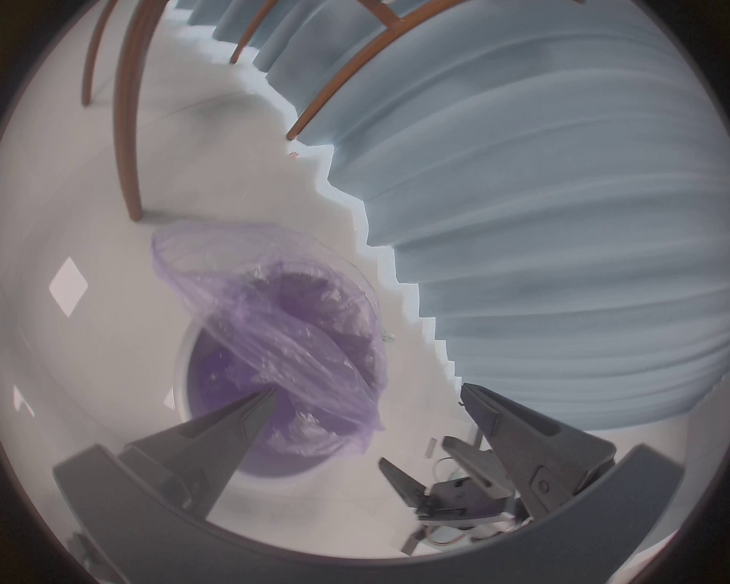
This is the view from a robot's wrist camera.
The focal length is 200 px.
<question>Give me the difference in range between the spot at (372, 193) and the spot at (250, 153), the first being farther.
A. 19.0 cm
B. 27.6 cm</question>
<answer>A. 19.0 cm</answer>
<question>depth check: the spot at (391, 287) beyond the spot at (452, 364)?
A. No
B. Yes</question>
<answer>A. No</answer>
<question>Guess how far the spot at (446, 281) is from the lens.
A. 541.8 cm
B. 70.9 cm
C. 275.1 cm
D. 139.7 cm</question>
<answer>B. 70.9 cm</answer>
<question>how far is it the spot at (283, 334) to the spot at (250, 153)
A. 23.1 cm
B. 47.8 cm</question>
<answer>B. 47.8 cm</answer>
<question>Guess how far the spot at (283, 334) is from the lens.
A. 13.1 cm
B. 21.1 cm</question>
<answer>A. 13.1 cm</answer>
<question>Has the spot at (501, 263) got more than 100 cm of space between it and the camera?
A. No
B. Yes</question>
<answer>A. No</answer>
